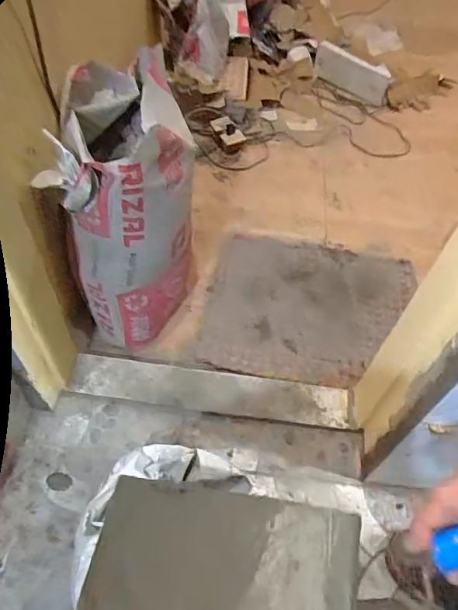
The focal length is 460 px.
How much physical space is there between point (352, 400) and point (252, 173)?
2.422 feet

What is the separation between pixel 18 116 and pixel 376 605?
98.9 centimetres

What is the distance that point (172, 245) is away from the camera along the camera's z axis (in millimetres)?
906

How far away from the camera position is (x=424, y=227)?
1.244m

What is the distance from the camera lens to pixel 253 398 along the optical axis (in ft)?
3.035

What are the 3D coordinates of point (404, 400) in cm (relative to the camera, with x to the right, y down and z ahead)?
(27.7, 15.0, 72.5)

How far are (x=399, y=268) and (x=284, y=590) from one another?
1033 millimetres

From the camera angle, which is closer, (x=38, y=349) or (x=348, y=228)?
(x=38, y=349)

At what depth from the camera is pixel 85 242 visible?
0.845m

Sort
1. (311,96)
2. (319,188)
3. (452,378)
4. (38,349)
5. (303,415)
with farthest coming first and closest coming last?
1. (311,96)
2. (319,188)
3. (303,415)
4. (38,349)
5. (452,378)

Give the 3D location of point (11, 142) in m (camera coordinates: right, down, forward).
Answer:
(-0.347, -0.259, 0.736)

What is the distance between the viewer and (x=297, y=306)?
110.9cm

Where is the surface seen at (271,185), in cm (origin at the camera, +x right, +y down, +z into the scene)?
(12.2, -34.6, 132.9)

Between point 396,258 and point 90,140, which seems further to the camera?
point 396,258

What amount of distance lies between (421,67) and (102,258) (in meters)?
1.446

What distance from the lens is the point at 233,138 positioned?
135.4 cm

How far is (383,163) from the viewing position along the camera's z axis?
55.05 inches

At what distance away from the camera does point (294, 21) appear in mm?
1606

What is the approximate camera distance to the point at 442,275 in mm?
610

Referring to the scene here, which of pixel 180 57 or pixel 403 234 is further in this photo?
pixel 180 57

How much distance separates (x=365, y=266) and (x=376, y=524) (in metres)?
0.606

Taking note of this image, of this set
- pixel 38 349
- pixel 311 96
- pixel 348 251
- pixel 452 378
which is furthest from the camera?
pixel 311 96

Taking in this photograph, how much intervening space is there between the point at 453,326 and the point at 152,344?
0.613m
